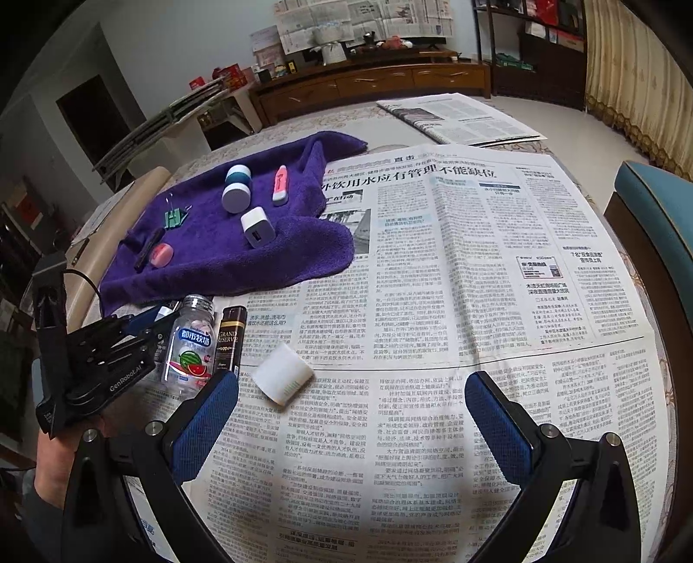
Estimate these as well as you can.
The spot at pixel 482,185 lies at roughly 24 centimeters from the camera.
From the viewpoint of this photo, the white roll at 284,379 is 16 centimeters away.
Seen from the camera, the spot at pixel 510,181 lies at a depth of 24 centimeters.
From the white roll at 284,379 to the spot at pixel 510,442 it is 13 centimeters.
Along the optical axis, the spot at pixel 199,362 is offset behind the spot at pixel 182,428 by 11 centimeters.
